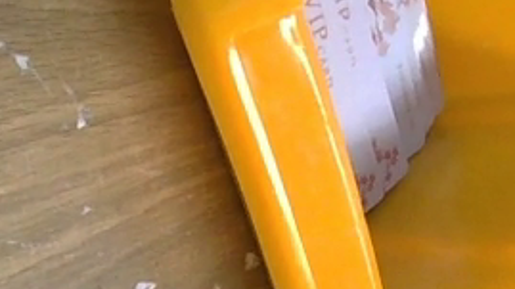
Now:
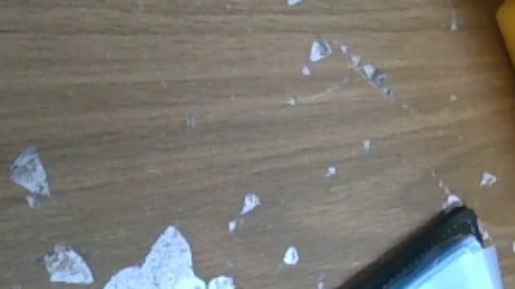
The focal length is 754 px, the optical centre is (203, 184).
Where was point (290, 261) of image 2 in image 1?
out of view
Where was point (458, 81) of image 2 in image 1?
[93, 187]
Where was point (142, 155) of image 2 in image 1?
out of view
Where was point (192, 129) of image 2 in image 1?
out of view
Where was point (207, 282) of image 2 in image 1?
out of view
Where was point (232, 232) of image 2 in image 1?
out of view
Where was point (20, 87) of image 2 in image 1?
out of view
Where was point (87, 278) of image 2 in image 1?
out of view
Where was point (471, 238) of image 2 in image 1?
out of view
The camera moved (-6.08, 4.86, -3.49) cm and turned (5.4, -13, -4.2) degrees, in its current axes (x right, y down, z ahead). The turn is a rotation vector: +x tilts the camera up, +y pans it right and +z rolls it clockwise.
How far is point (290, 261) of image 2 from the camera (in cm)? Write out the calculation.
Same point in image 1: out of view, so can't triangulate
Depth by eye ~ 17.9 cm
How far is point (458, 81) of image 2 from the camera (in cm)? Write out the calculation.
Same point in image 1: (93, 187)
Lens distortion: small
With the camera's turn undone = (93, 187) rotated by (-5.4, 13, 4.2) degrees = (262, 256)
Disparity in x = 262 - 458 = -196 px
Pixels from centre = 262 - 203 = 59 px
Depth = (focal length * move right - pixels from centre * move ahead) / disparity = (754 * (-6.08) - 59 * (-3.49)) / (-196) = (-4584.32 - (-205.91)) / (-196) = -4378.41 / (-196) = 22.3 cm
